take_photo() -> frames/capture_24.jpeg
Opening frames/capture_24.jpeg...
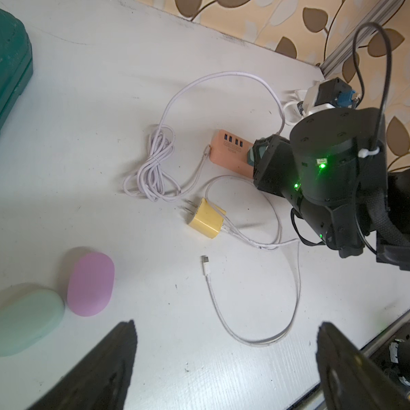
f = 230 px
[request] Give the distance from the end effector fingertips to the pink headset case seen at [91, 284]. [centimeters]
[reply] 19.8 cm.
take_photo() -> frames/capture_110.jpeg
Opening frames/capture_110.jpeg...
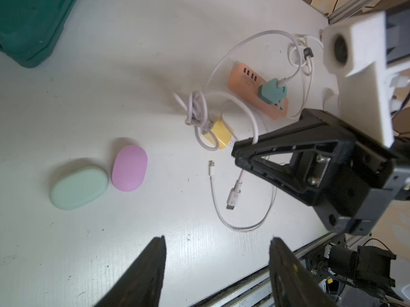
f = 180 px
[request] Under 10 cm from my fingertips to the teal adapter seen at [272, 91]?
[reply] Nope.
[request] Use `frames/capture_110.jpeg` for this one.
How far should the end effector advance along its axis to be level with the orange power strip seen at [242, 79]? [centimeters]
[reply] 32.3 cm.
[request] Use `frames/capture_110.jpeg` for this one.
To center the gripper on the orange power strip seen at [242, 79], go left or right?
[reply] Right.
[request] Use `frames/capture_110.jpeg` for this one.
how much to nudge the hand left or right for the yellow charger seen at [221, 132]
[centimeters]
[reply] Right: 0.8 cm.
